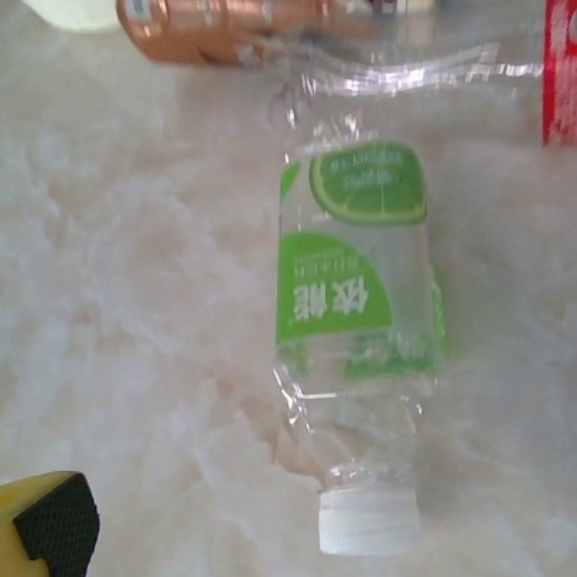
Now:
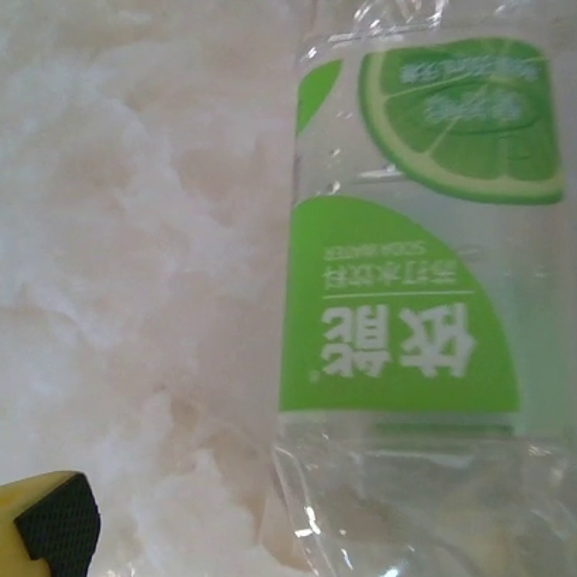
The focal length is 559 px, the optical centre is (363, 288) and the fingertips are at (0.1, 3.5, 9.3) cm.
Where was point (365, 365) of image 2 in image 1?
[315, 313]
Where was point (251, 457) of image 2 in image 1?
[268, 409]
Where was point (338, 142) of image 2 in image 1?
[299, 203]
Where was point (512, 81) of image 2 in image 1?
[387, 163]
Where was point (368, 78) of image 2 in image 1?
[314, 169]
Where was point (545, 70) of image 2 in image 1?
[411, 155]
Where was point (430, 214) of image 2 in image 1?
[346, 235]
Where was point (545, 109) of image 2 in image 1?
[409, 175]
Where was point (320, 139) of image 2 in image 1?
[290, 203]
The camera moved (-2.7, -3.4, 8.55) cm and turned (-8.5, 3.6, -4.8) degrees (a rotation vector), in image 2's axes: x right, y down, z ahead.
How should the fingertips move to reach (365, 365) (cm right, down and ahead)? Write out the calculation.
Match in image 1: (315, 313)
Lens distortion: small
With the camera's turn undone = (315, 313) rotated by (8.5, -3.6, 4.8) degrees = (281, 224)
Shift in y = 224 − 365 = -141 px
Pixels from centre = 224 − 288 = -64 px
Depth = (focal length × move down − pixels from centre × move ahead) / shift = (559 × (-3.4) − (-64) × 8.55) / (-141) = (-1900.6 − (-547.2)) / (-141) = -1353.4 / (-141) = 9.6 cm
Right of the camera = (x − centre x) × depth / focal length = (365 − 363) × 9.6 / 559 = 0.0 cm
Down from the camera = (y − centre y) × depth / focal length = (365 − 288) × 9.6 / 559 = 1.3 cm
From the fingertips = (right, down, depth) − fingertips = (0.0, 1.3, 9.6) − (0.1, 3.5, 9.3) = (-0.1, -2.2, 0.3) cm
Would the fingertips close on that exact spot? no
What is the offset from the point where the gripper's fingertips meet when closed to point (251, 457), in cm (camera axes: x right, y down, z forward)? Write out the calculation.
Match in image 1: (268, 409)
Lens distortion: small
With the camera's turn undone = (268, 409) rotated by (8.5, -3.6, 4.8) degrees = (227, 316)
Shift in y = 316 − 457 = -141 px
Pixels from centre = 316 − 288 = 28 px
Depth = (focal length × move down − pixels from centre × move ahead) / shift = (559 × (-3.4) − 28 × 8.55) / (-141) = (-1900.6 − 239.4) / (-141) = -2140 / (-141) = 15.2 cm
Right of the camera = (x − centre x) × depth / focal length = (251 − 363) × 15.2 / 559 = -3.0 cm
Down from the camera = (y − centre y) × depth / focal length = (457 − 288) × 15.2 / 559 = 4.6 cm
From the fingertips = (right, down, depth) − fingertips = (-3.0, 4.6, 15.2) − (0.1, 3.5, 9.3) = (-3.1, 1.1, 5.9) cm
Would the fingertips close on that exact spot? no
